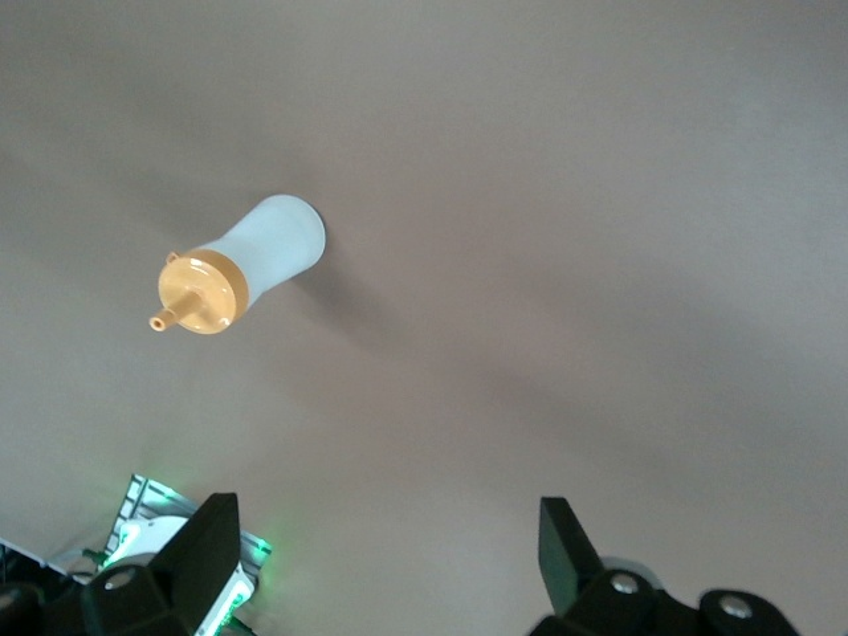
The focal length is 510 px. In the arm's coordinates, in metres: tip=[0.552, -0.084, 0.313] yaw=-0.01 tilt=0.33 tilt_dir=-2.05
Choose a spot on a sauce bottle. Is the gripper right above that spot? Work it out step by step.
Sauce bottle: at (244, 272)
Where the gripper would land: (464, 248)
Gap right in the image ≈ -0.136 m
Gap up in the image ≈ 0.016 m (as if seen from straight overhead; perspective puts the point's pixel below the landing spot)
Image right, in the arm's axes = (cos(yaw), sin(yaw)) = (cos(-0.01), sin(-0.01)) = (1.000, -0.010)
Image up, in the arm's axes = (-sin(yaw), cos(yaw)) = (0.010, 1.000)
Move = gap right · image right + gap up · image up = -0.136 · (1.000, -0.010) + 0.016 · (0.010, 1.000) = (-0.136, 0.017) m
New position = tip + move = (0.552, -0.084) + (-0.136, 0.017) = (0.416, -0.067) m
Length of the move = √((-0.136)² + 0.017²) = 0.137 m
Lined up (within 0.02 m)? 0.137 ≥ 0.02, so no
